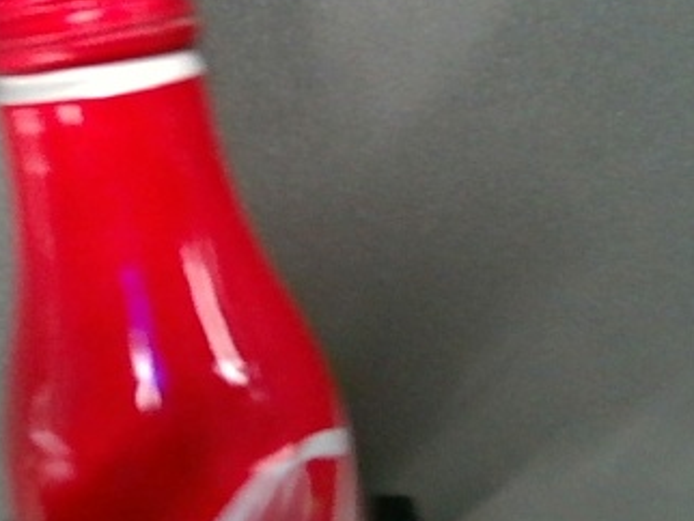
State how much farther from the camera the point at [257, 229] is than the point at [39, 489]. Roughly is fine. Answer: 0.03 m
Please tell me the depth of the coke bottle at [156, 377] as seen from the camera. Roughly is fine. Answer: 0.10 m
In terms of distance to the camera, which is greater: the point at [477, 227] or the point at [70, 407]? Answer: the point at [477, 227]
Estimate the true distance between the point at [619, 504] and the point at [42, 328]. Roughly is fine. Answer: 0.12 m
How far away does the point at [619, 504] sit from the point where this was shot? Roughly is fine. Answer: 0.17 m
